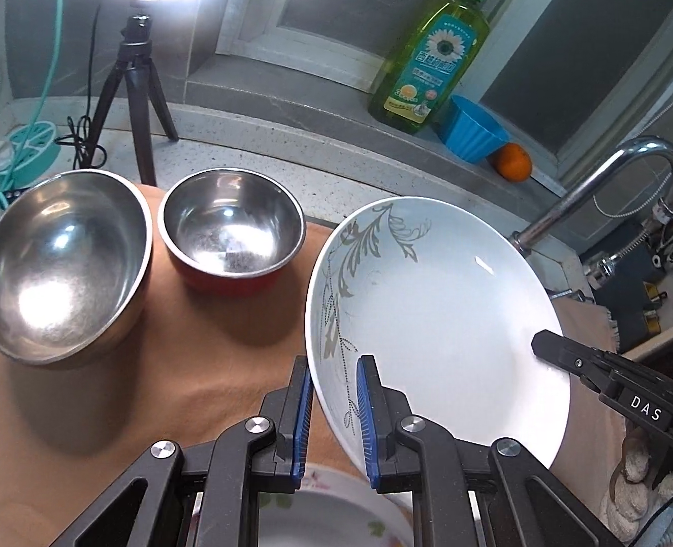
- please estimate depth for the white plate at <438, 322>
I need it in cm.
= 17.3
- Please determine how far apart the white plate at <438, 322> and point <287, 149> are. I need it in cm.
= 31.7
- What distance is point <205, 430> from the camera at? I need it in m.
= 0.182
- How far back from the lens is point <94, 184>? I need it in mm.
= 172
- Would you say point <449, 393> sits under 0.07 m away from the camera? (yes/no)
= No.
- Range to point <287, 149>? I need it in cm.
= 39.0
